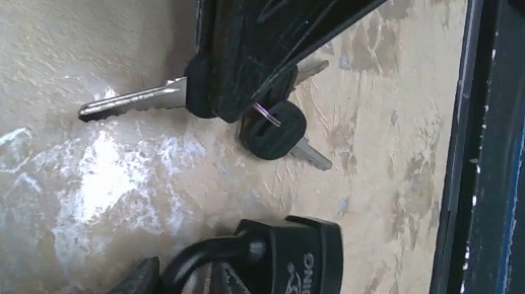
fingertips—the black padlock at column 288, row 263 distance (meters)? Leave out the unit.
0.039

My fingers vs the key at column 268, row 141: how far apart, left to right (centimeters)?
right 3.5

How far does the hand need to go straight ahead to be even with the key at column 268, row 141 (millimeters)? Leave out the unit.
51

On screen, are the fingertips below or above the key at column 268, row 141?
below

